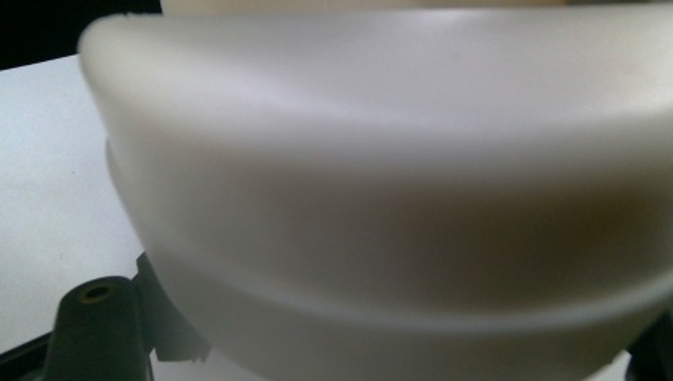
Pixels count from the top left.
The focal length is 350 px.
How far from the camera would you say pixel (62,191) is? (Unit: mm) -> 187 millimeters
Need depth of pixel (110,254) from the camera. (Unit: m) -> 0.158 meters
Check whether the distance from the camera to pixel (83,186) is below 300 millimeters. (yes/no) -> Yes
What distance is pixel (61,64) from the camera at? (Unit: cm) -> 32.5 centimeters
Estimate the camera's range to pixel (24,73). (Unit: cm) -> 30.3 centimeters
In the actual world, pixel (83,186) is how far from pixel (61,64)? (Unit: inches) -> 8.5 inches
